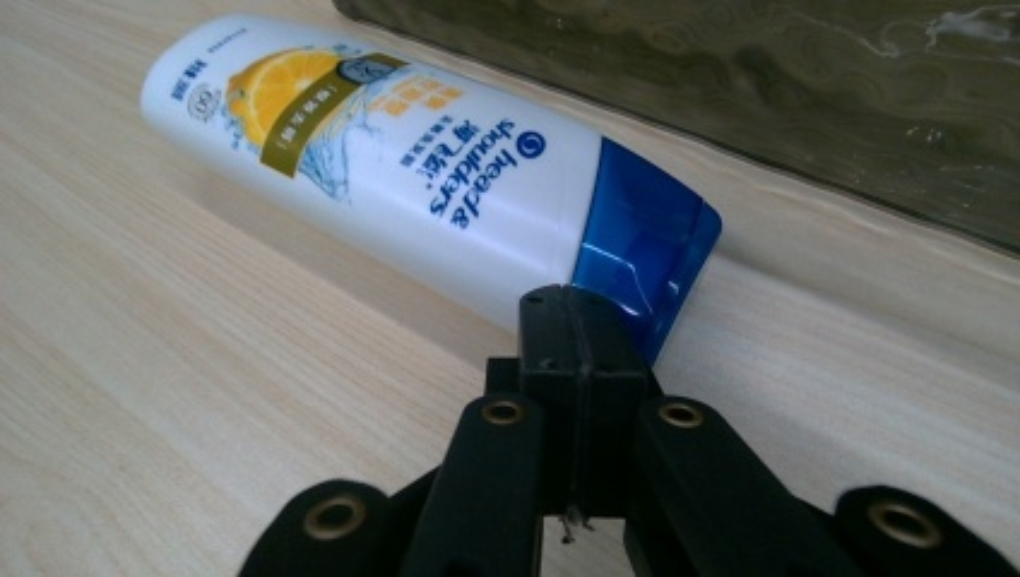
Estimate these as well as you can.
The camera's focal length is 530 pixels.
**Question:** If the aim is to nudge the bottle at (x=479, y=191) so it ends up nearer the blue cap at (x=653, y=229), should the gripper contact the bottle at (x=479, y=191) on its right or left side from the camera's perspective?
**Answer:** left

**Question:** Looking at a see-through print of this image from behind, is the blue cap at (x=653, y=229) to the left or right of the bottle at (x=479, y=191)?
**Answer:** left

